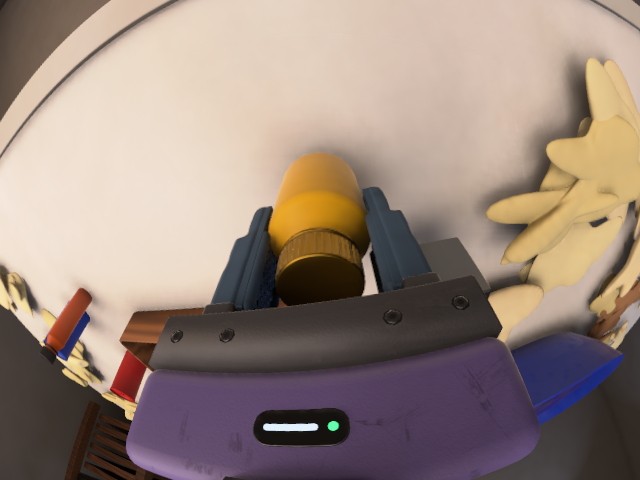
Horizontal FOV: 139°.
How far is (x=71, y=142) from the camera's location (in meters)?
0.166

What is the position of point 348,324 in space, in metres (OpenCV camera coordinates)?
(0.007, 0.020, 0.061)

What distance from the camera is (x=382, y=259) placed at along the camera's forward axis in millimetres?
93

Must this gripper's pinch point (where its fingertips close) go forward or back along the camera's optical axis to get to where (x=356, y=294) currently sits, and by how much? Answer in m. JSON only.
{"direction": "back", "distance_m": 0.049}

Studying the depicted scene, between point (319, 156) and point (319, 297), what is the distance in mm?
92

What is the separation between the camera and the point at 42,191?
19.2cm

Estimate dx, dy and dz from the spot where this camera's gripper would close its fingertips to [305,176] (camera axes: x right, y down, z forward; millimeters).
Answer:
(-8, -20, -20)

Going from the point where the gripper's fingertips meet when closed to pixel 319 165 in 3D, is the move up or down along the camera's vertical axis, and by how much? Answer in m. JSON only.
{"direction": "up", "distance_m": 0.029}

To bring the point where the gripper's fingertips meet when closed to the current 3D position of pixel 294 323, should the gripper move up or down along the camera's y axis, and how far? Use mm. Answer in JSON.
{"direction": "down", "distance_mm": 34}

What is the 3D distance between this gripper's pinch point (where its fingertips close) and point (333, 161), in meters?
0.035

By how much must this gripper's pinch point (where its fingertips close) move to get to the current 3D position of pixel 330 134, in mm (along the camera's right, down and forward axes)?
(7, -64, 29)

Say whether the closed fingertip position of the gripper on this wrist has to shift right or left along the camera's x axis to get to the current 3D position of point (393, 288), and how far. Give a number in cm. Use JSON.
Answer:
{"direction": "right", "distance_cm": 2.3}

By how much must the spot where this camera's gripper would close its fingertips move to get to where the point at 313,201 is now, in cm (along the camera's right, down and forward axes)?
(-0.4, -0.4, -3.9)

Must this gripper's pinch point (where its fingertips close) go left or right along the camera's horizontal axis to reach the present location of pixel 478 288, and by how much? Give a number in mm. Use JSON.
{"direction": "right", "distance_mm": 41}

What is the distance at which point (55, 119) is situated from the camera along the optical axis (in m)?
0.149

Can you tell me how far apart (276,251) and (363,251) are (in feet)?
0.139

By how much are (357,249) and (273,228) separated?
4.1 cm

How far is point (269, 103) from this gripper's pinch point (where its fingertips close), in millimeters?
93

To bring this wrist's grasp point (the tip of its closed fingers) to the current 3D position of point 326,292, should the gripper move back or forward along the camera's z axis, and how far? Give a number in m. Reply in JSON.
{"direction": "back", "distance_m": 0.050}

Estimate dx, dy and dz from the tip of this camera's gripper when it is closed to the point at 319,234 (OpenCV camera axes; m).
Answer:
(-0.001, 0.011, -0.050)
